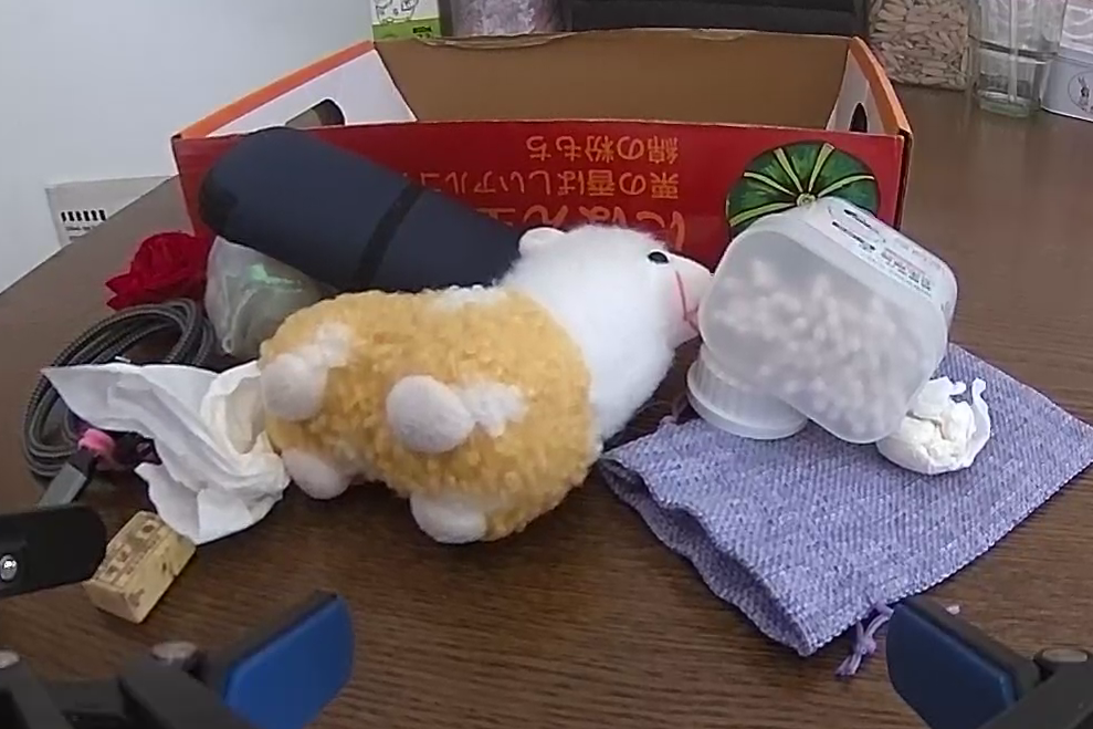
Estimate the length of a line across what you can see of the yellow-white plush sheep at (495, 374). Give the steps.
Physical span ~ 6.1 cm
Edges: (466, 288), (543, 512)
Span in the image = sqrt((543 - 466)**2 + (512 - 288)**2) = 237 px
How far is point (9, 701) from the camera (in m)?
0.066
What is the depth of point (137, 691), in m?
0.073
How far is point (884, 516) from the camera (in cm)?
21.5
